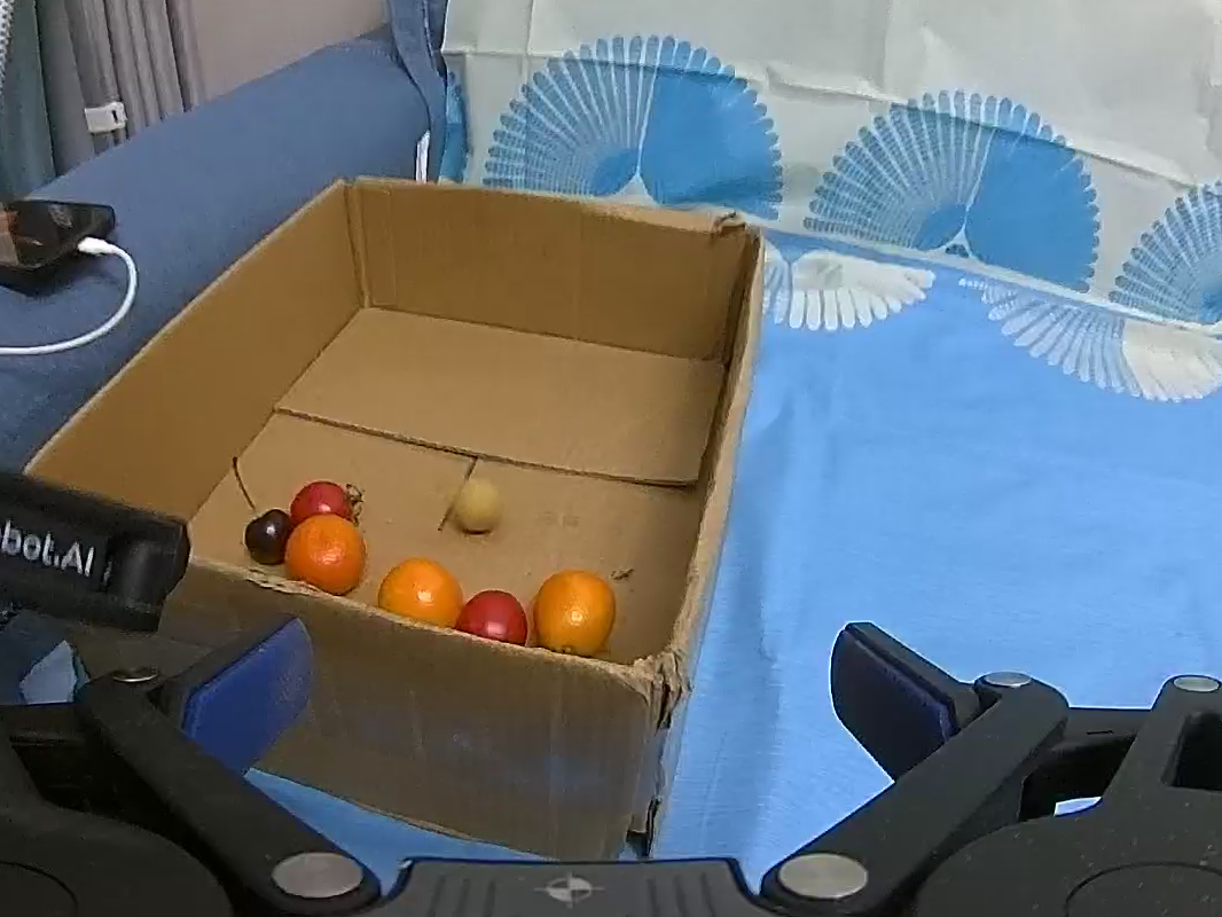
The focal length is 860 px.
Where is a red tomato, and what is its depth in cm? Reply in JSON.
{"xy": [322, 498], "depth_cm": 41.6}
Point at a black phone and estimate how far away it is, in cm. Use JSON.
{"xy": [16, 244], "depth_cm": 39.6}
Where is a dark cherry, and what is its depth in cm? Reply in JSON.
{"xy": [265, 539], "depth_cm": 39.8}
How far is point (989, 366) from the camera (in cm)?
59.6
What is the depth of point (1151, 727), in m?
0.073
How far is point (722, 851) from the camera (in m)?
0.321
